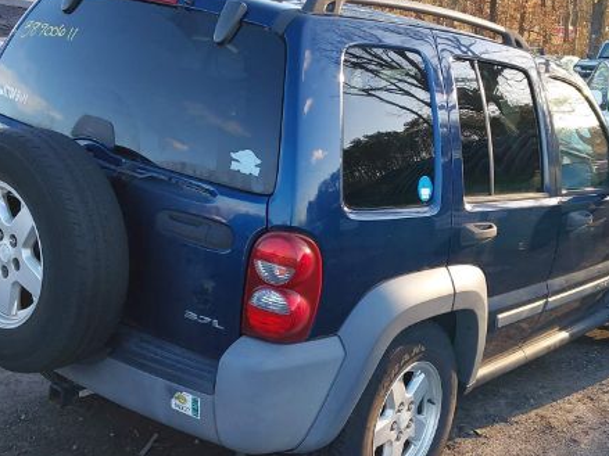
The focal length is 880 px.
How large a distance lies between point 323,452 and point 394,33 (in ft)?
5.32

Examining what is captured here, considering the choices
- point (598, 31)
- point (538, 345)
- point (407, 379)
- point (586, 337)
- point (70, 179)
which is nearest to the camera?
point (70, 179)

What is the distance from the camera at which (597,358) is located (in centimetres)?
555

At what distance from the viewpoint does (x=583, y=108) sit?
4.76 m

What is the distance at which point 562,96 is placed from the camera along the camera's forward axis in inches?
179

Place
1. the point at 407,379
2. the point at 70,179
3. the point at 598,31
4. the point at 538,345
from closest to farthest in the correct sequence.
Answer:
the point at 70,179, the point at 407,379, the point at 538,345, the point at 598,31

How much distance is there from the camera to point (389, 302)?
315 cm

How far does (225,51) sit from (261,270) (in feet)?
2.61

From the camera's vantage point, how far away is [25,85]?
367cm

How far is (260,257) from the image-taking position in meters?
2.92

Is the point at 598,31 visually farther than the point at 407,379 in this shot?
Yes

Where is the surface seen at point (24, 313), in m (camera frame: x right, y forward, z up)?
(-0.99, 3.21, -0.31)

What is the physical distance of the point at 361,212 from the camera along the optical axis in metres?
3.12

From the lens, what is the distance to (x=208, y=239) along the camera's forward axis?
3.01m

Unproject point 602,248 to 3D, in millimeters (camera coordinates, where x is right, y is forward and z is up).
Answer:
(1677, 4826, -117)

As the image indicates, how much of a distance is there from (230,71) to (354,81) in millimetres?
446

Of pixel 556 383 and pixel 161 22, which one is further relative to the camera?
pixel 556 383

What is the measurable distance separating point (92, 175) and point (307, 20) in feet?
2.97

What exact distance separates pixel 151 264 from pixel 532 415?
2.45 m

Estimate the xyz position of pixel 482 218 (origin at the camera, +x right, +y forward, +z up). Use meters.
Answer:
(0.75, 3.68, 0.04)

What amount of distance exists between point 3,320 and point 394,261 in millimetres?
1434

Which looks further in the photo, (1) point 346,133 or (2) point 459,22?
(2) point 459,22

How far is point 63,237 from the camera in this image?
2.96m
